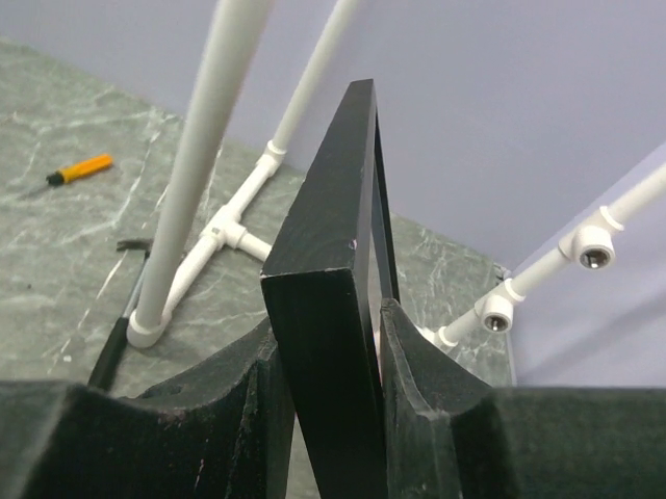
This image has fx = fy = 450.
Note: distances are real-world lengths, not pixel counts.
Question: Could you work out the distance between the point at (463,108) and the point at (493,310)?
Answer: approximately 33.1 centimeters

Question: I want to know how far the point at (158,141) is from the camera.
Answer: approximately 72.0 centimeters

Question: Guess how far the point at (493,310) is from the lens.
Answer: approximately 54.8 centimeters

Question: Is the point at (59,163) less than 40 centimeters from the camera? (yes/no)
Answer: no

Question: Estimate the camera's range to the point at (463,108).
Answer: approximately 69.6 centimeters

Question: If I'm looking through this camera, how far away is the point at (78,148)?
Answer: approximately 64.9 centimeters

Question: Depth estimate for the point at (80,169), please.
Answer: approximately 61.5 centimeters

